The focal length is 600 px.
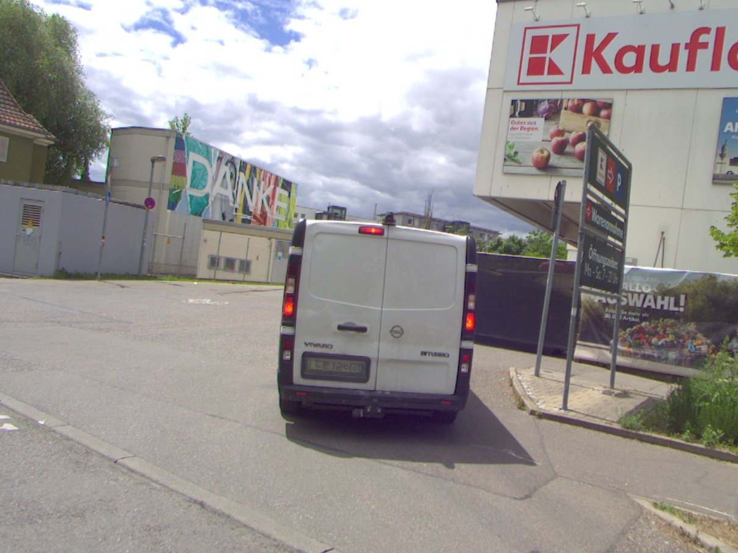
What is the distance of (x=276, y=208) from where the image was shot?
63.7 m

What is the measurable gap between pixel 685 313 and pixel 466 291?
7213mm

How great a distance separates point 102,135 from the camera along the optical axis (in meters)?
52.1

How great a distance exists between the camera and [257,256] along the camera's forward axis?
4139 centimetres

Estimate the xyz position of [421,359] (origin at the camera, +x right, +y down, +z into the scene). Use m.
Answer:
(0.48, 0.73, 5.45)

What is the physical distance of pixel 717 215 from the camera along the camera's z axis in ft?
56.1

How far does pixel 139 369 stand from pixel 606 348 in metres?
8.36

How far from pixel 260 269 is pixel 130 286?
22035mm

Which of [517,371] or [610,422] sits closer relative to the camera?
[610,422]

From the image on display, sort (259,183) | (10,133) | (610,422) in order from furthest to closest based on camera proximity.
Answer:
(259,183) > (10,133) > (610,422)

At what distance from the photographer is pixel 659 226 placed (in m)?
18.0

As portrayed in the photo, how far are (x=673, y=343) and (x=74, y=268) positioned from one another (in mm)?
17814

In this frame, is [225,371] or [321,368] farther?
[225,371]

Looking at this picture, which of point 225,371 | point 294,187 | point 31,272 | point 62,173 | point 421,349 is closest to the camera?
point 421,349

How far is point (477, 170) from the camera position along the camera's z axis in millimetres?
21453

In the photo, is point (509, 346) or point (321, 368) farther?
point (509, 346)

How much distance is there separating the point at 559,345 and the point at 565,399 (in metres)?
4.86

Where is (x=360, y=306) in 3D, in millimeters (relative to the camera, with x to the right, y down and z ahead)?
(-64, 262, 5416)

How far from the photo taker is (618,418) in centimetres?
664

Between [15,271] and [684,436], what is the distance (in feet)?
65.9

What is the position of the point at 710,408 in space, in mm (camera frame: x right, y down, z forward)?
(3667, 1365, 6028)

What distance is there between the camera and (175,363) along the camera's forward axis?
8451 mm

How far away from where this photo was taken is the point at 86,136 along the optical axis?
49.1m
